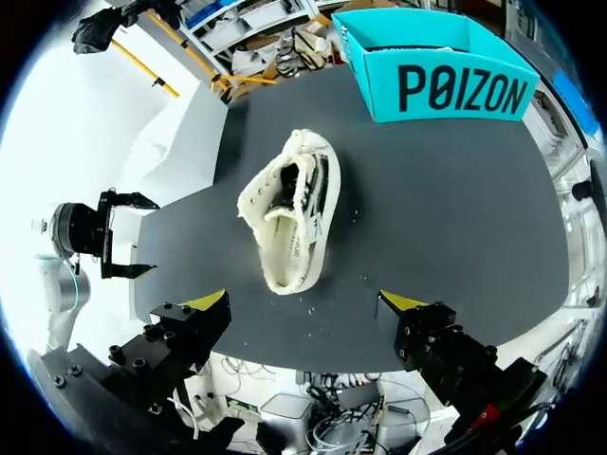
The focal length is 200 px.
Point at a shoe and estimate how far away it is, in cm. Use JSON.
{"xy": [292, 213], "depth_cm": 24.3}
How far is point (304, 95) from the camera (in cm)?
41.2
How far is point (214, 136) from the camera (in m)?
0.451
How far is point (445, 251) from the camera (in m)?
0.234
